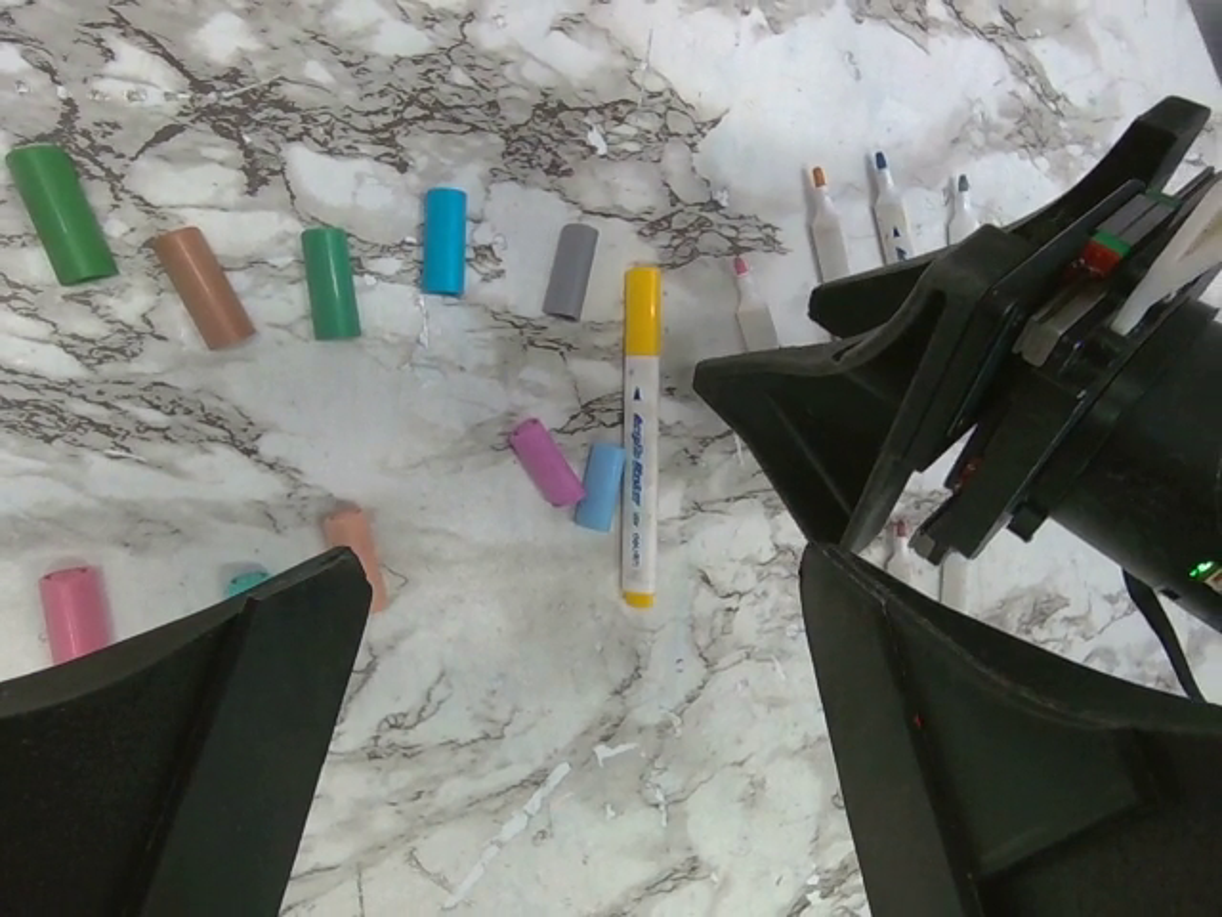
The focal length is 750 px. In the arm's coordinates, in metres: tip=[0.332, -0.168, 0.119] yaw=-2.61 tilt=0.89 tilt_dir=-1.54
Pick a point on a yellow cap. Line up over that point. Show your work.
Yellow cap: at (642, 281)
Where the gripper would land: (423, 492)
Gap right in the image ≈ 0.076 m
Gap up in the image ≈ 0.069 m
Image right, in the arm's axes = (cos(yaw), sin(yaw)) = (cos(-2.61), sin(-2.61)) = (-0.862, -0.507)
Image up, in the arm's axes = (-sin(yaw), cos(yaw)) = (0.507, -0.862)
Move = gap right × image right + gap up × image up = 0.076 × (-0.862, -0.507) + 0.069 × (0.507, -0.862) = (-0.031, -0.098) m
Goal = tip + move = (0.332, -0.168) + (-0.031, -0.098) = (0.301, -0.266) m
Length of the move = √((-0.031)² + (-0.098)²) = 0.103 m
Already lined up (within 0.02 m)? 0.103 ≥ 0.02, so no
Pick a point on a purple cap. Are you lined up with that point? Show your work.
Purple cap: at (541, 457)
Where the gripper would land: (423, 492)
Gap right in the image ≈ 0.038 m
Gap up in the image ≈ 0.009 m
Image right, in the arm's axes = (cos(yaw), sin(yaw)) = (cos(-2.61), sin(-2.61)) = (-0.862, -0.507)
Image up, in the arm's axes = (-sin(yaw), cos(yaw)) = (0.507, -0.862)
Move = gap right × image right + gap up × image up = 0.038 × (-0.862, -0.507) + 0.009 × (0.507, -0.862) = (-0.028, -0.027) m
Goal = tip + move = (0.332, -0.168) + (-0.028, -0.027) = (0.304, -0.195) m
Length of the move = √((-0.028)² + (-0.027)²) = 0.039 m
Lined up (within 0.02 m)? 0.039 ≥ 0.02, so no
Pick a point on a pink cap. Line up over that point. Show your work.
Pink cap: at (73, 606)
Where the gripper would land: (423, 492)
Gap right in the image ≈ -0.092 m
Gap up in the image ≈ -0.021 m
Image right, in the arm's axes = (cos(yaw), sin(yaw)) = (cos(-2.61), sin(-2.61)) = (-0.862, -0.507)
Image up, in the arm's axes = (-sin(yaw), cos(yaw)) = (0.507, -0.862)
Move = gap right × image right + gap up × image up = -0.092 × (-0.862, -0.507) + (-0.021) × (0.507, -0.862) = (0.069, 0.065) m
Goal = tip + move = (0.332, -0.168) + (0.069, 0.065) = (0.401, -0.103) m
Length of the move = √(0.069² + 0.065²) = 0.095 m
Already lined up (within 0.02 m)? 0.095 ≥ 0.02, so no
